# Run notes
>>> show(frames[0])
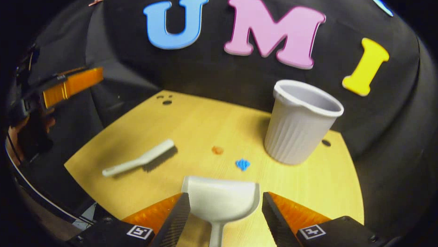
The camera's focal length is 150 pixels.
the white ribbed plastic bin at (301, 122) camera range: 35.5 cm.
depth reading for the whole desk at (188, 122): 65.1 cm.
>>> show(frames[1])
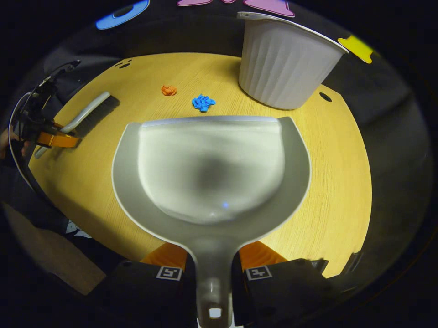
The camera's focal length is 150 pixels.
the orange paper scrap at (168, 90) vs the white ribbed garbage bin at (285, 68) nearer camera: The white ribbed garbage bin.
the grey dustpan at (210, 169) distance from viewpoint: 16.7 cm.
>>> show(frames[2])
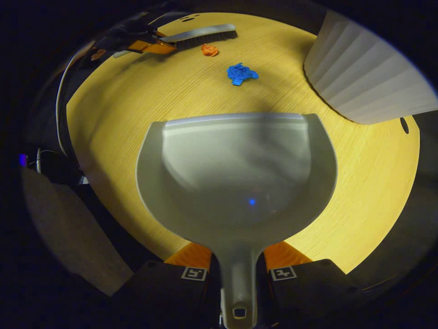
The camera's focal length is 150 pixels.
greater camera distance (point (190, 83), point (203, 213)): Point (190, 83).
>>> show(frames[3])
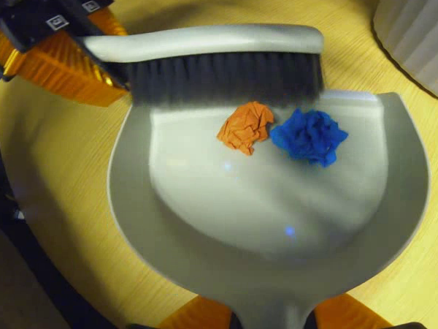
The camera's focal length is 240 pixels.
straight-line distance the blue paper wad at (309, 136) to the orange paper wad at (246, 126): 4.5 cm.
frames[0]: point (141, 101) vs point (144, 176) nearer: Point (144, 176).
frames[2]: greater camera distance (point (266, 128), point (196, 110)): Point (196, 110).
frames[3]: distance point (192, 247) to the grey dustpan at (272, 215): 6.0 cm.
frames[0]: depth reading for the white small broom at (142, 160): 37.5 cm.
